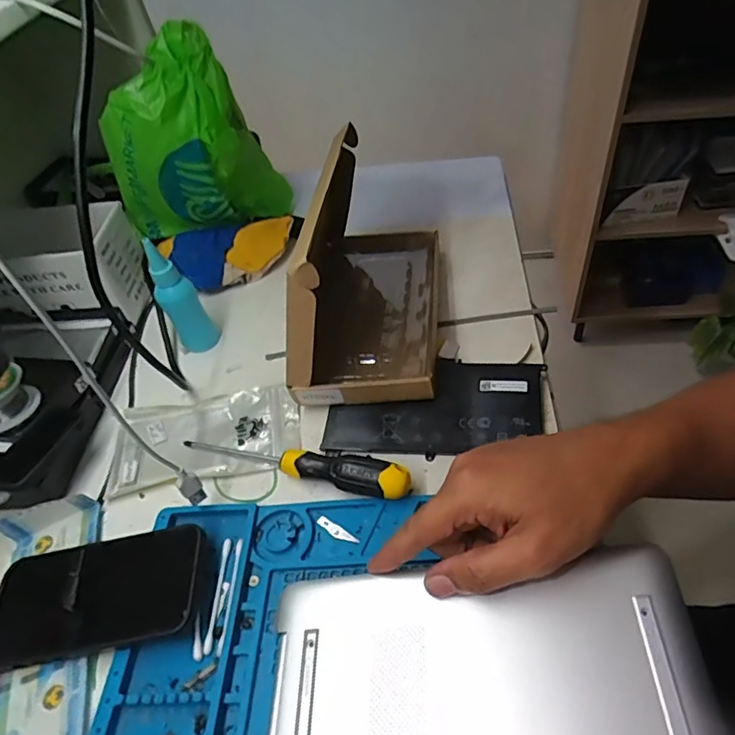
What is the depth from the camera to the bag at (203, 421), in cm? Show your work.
Opposite edges: (113, 455), (300, 421)
True size parallel to the image plane ~ 16.5 cm
Size in the image = sqrt((300 - 113)**2 + (455 - 421)**2) = 190 px
Focal length ~ 530 px
Distance = focal length * true size / size in the image = 530 * 16.5 / 190 = 46.0 cm
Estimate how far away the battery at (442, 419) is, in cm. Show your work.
Opposite edges: (328, 409), (544, 422)
True size parallel to the image plane ~ 18.6 cm
Size in the image = sqrt((544 - 328)**2 + (422 - 409)**2) = 216 px
Distance = focal length * true size / size in the image = 530 * 18.6 / 216 = 45.6 cm
